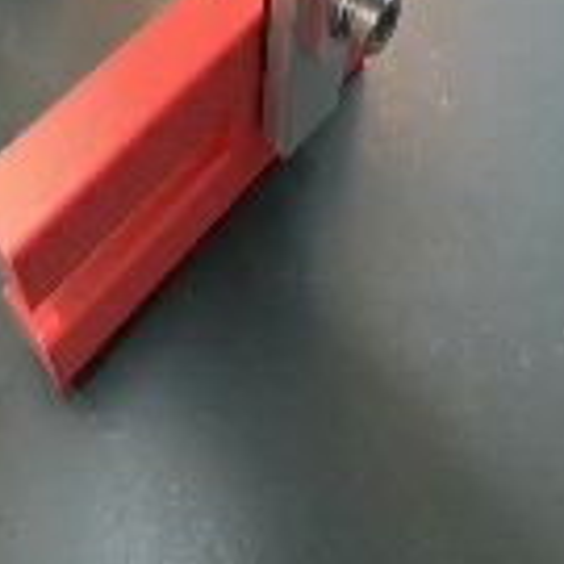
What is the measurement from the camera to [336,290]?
14.9 centimetres

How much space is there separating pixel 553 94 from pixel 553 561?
8.8 centimetres

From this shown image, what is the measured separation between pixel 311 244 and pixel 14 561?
0.263 feet

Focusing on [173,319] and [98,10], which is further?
[98,10]

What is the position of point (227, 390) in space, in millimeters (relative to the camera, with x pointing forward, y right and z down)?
(140, -12, 17)

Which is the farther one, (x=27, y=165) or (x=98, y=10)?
(x=98, y=10)

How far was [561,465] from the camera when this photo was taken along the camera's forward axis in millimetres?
138

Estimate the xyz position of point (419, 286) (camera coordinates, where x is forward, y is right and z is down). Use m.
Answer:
(0.151, 0.030, 0.000)

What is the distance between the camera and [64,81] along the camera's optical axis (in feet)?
0.549

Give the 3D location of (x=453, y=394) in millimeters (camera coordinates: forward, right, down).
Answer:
(142, 35, 17)

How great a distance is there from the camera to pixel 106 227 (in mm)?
119

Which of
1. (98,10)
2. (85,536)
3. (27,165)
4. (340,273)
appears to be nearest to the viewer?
(27,165)

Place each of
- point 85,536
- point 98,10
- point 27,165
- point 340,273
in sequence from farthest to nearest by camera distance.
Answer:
point 98,10 → point 340,273 → point 85,536 → point 27,165

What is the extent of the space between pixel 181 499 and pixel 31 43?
103 mm

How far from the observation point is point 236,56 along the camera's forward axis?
127 mm

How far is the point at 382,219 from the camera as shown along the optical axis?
0.513 ft

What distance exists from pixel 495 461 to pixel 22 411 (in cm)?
9.7

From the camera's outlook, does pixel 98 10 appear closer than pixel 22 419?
No

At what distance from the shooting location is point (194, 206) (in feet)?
0.469

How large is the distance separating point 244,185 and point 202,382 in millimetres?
36

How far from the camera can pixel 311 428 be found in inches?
5.45

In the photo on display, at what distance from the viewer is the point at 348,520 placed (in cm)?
13.2

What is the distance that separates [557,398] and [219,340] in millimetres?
71
